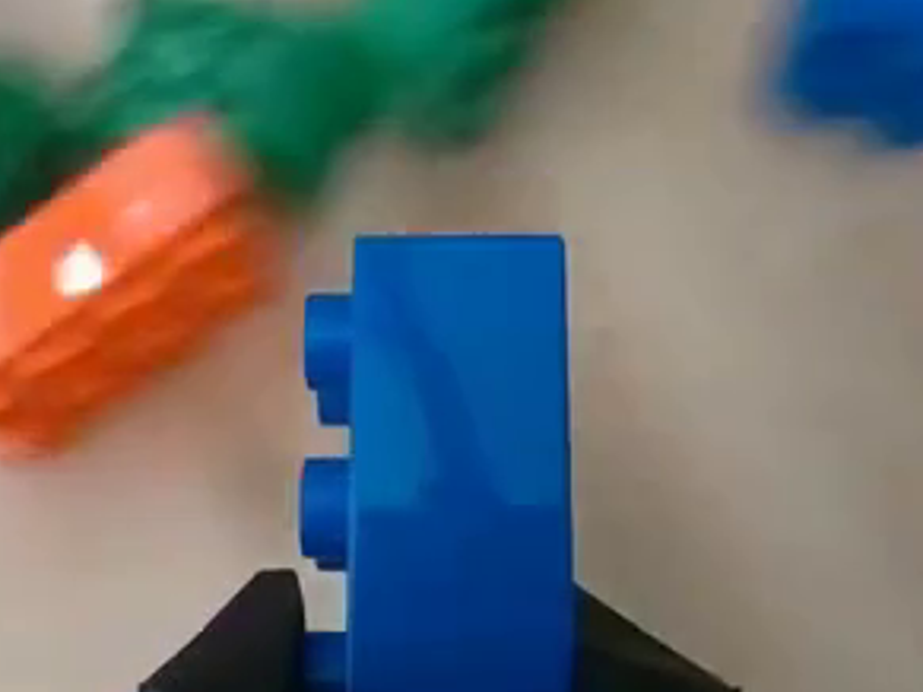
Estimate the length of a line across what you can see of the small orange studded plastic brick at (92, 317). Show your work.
Real size ~ 3.4 cm
Opposite edges: (22, 223), (141, 383)
Size in the image = sqrt((141 - 22)**2 + (383 - 223)**2) = 199 px
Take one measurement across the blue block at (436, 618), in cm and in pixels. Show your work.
Real size ~ 1.8 cm
Opposite edges: (349, 621), (571, 615)
Size in the image = sqrt((571 - 349)**2 + (621 - 615)**2) = 222 px
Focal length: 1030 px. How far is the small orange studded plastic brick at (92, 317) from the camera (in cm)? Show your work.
Depth = focal length * real size / size in the image = 1030 * 3.4 / 199 = 17.6 cm
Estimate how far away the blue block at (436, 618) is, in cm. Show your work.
Depth = focal length * real size / size in the image = 1030 * 1.8 / 222 = 8.4 cm
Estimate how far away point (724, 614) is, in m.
0.164
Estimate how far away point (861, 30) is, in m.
0.158
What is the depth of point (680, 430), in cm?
17.3
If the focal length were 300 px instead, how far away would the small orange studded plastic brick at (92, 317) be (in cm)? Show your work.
Depth = focal length * real size / size in the image = 300 * 3.4 / 199 = 5.1 cm
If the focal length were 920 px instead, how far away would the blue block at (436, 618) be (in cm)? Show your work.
Depth = focal length * real size / size in the image = 920 * 1.8 / 222 = 7.5 cm
